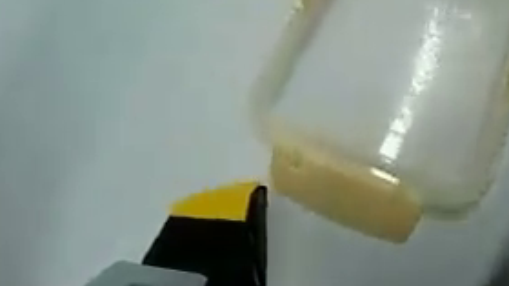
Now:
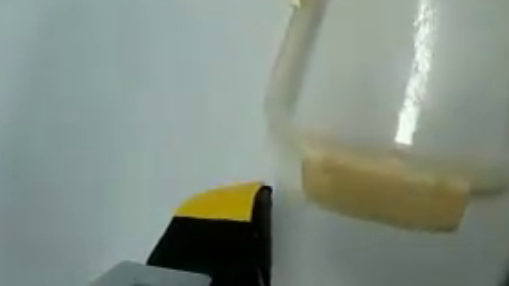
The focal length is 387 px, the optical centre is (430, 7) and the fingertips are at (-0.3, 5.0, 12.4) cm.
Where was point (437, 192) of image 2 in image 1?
[393, 202]
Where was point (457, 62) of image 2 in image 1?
[437, 88]
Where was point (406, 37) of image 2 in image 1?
[398, 57]
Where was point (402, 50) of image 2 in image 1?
[392, 69]
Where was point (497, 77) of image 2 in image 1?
[471, 106]
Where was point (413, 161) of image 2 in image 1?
[375, 169]
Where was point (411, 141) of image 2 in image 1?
[377, 150]
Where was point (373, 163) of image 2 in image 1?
[337, 164]
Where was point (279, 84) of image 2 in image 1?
[265, 80]
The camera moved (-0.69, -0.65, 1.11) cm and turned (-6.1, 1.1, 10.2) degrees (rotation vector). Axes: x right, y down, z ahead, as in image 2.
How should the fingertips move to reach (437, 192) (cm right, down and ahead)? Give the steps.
Match in image 1: (393, 202)
Lens distortion: too large to triangulate
Depth ≈ 13.3 cm
Right of the camera ≈ 0.3 cm
Down from the camera ≈ 6.9 cm
From the fingertips = (right, down, depth) - fingertips = (0.3, 6.9, 13.3) - (-0.3, 5.0, 12.4) = (0.6, 1.9, 0.9) cm
Between the fingers? no
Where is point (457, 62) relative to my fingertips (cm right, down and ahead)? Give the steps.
Match in image 1: (437, 88)
Lens distortion: small
With the camera's turn undone = (437, 88) rotated by (6.1, -1.1, -10.2) degrees = (440, 44)
Disparity in y = 44 - 62 = -18 px
Pixels from centre = 44 - 7 = 37 px
Depth = (focal length * move down - pixels from centre * move ahead) / disparity = (387 * (-0.65) - 37 * 1.11) / (-18) = (-251.55 - 41.07) / (-18) = -292.62 / (-18) = 16.3 cm
Right of the camera = (x - centre x) * depth / focal length = (457 - 430) * 16.3 / 387 = 1.1 cm
Down from the camera = (y - centre y) * depth / focal length = (62 - 7) * 16.3 / 387 = 2.3 cm
From the fingertips = (right, down, depth) - fingertips = (1.1, 2.3, 16.3) - (-0.3, 5.0, 12.4) = (1.4, -2.7, 3.9) cm
Between the fingers? no
